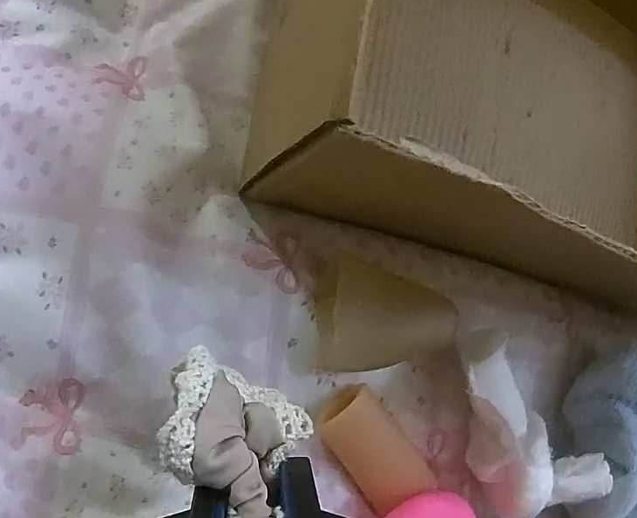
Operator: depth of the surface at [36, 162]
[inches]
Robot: Maybe 5.9in.
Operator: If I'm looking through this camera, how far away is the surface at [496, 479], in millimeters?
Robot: Approximately 168mm.
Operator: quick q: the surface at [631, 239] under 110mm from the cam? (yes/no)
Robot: no
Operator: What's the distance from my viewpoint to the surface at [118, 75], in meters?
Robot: Estimated at 0.180m.
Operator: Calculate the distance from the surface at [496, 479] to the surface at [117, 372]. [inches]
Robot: Somewhere around 5.2in.
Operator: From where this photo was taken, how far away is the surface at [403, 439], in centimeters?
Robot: Approximately 17.0cm.
